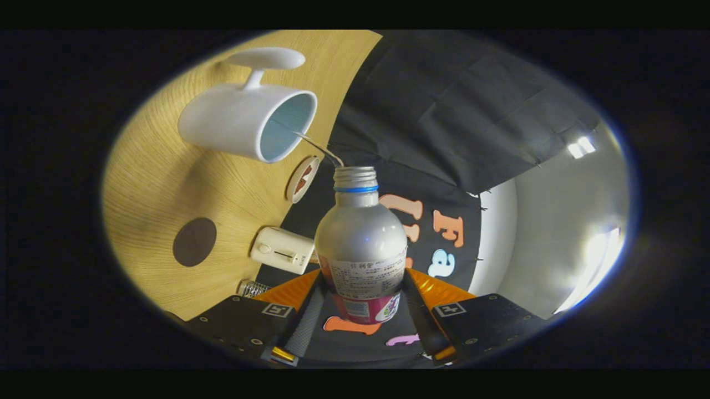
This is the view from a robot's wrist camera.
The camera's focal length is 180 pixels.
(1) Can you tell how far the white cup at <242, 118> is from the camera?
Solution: ~7.1 cm.
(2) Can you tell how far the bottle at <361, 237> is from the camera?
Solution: ~10.1 cm.
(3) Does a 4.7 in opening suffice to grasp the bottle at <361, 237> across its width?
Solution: Yes.
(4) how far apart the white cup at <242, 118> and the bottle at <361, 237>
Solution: ~10.3 cm.
